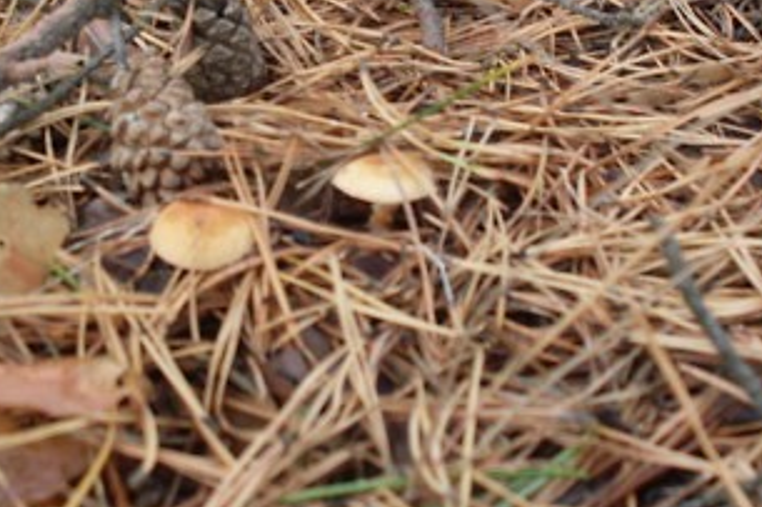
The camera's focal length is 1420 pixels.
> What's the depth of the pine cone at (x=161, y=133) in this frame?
About 16 inches
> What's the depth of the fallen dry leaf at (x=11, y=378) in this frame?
About 14 inches
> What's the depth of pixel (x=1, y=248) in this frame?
About 15 inches
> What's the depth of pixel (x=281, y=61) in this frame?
About 19 inches
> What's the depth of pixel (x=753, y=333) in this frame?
About 15 inches
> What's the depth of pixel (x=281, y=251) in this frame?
About 16 inches
